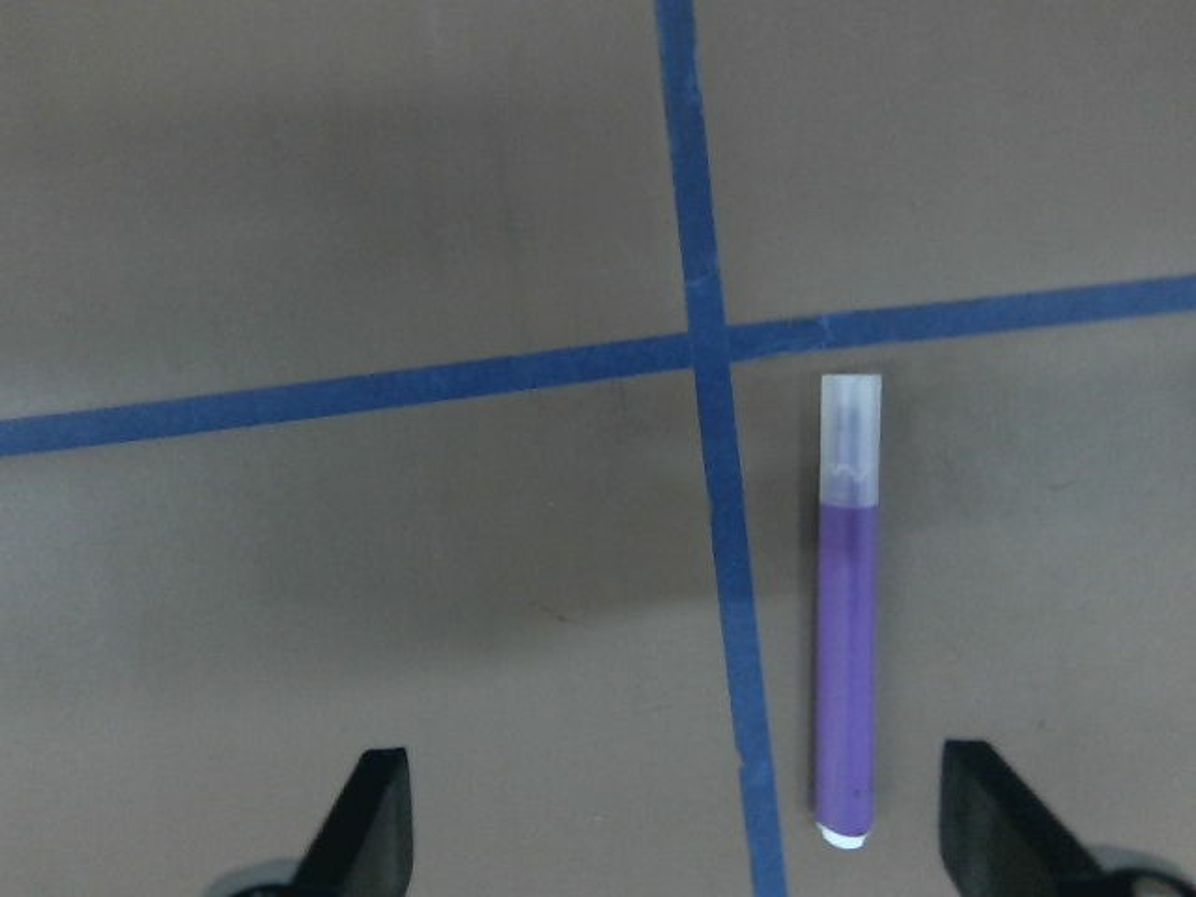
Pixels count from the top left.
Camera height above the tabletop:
9 inches
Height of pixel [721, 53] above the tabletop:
0 inches
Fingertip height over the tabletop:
3 inches
